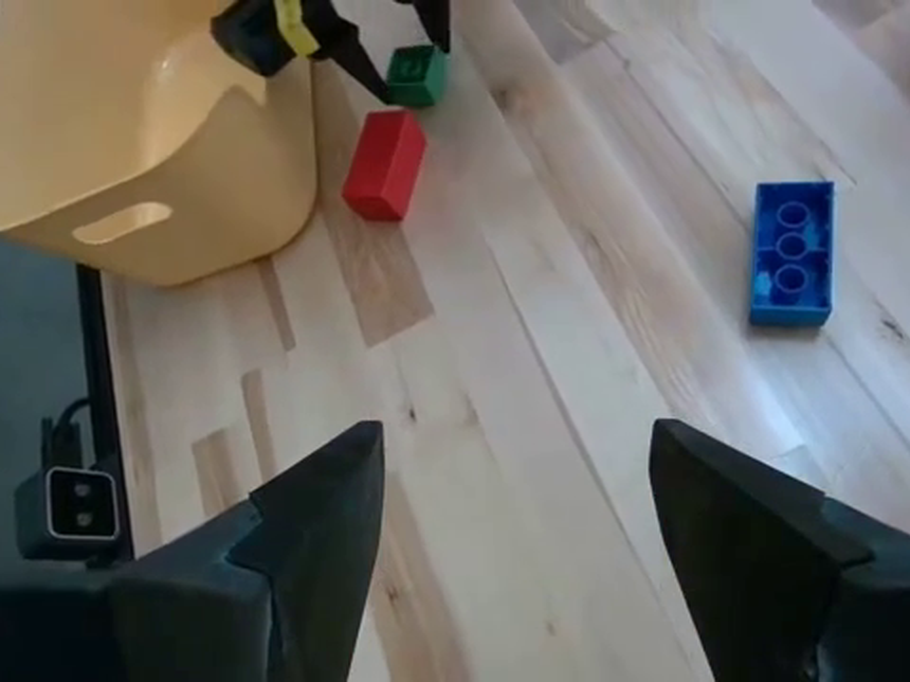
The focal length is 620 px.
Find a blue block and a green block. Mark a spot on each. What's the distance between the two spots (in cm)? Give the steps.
Blue block: pixel (789, 251), depth ≈ 28.2 cm
Green block: pixel (416, 71), depth ≈ 39.2 cm
Difference across the image ≈ 22.3 cm
Depth difference = 39.2 - 28.2 = 11.0 cm
Total distance = √(difference across the image² + depth difference²) = √(22.3² + 11.0²) = 24.9 cm
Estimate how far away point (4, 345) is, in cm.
192.5
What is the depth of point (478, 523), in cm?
30.8
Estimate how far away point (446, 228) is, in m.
0.373
